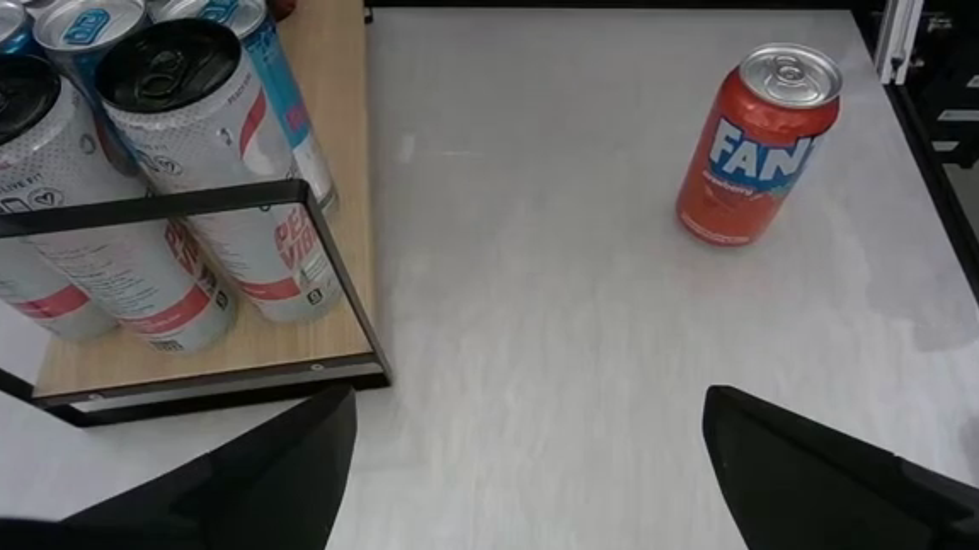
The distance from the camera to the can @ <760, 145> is 31 centimetres.
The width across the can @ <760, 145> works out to 6 centimetres.
